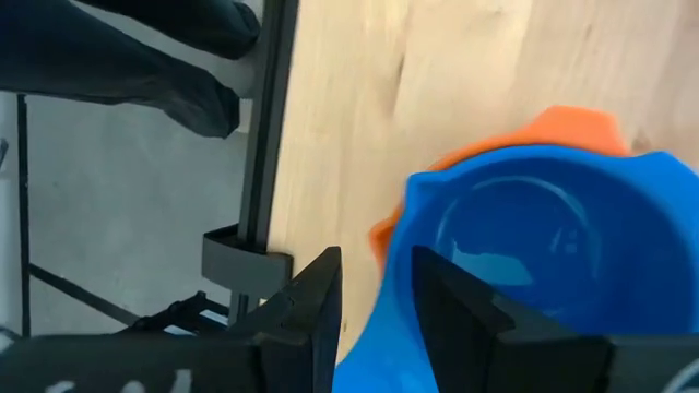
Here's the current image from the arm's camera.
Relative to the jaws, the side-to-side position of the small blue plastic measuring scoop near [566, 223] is 0.070 metres right.
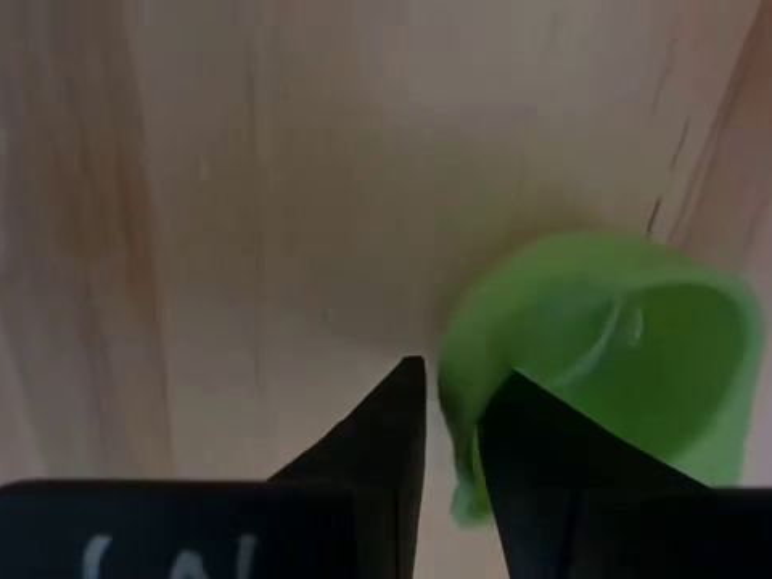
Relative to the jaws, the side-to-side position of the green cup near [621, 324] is 0.036 metres right.
